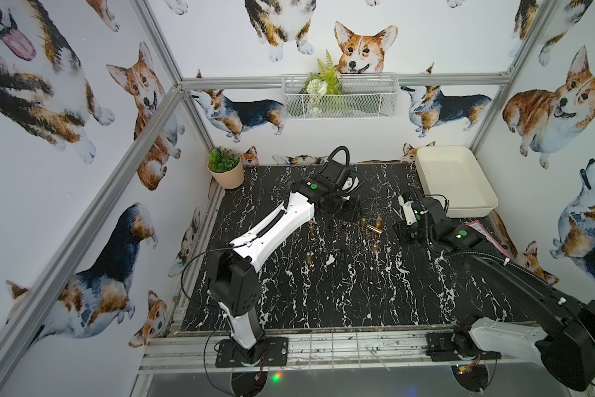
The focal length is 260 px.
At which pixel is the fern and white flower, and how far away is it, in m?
(323, 86), 0.829 m
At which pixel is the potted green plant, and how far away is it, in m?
(226, 165), 1.051 m
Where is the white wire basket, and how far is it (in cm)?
(314, 95), 85.9 cm
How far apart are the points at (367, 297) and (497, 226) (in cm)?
63.9
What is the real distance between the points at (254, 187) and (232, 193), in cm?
9.3
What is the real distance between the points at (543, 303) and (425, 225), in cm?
24.1
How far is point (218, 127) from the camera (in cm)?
110.4
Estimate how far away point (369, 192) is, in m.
1.143
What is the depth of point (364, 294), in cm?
85.9
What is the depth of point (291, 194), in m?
0.567
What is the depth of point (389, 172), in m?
1.216
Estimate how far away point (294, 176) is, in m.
1.201
